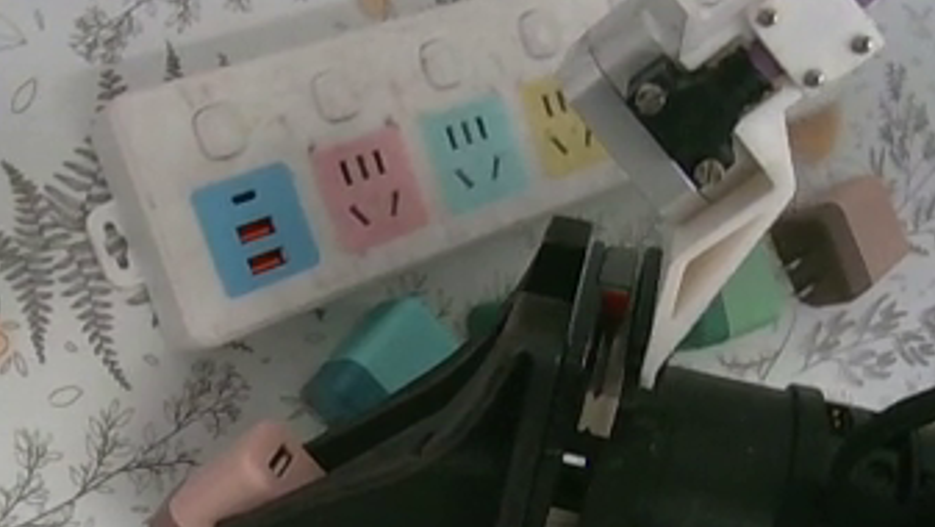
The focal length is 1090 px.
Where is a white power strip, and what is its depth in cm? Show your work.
Location: (278, 181)
Edges: (429, 12), (490, 233)
Span in pixels = sqrt((490 - 429)**2 + (233 - 12)**2) = 229 px
Actual span ~ 7.5 cm
Distance from the camera = focal length * actual span / span in pixels = 1090 * 7.5 / 229 = 35.7 cm
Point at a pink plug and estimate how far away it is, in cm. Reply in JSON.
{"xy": [267, 464], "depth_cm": 29.9}
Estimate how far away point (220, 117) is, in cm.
32.6
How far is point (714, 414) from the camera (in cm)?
24.2
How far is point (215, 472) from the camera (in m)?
0.30
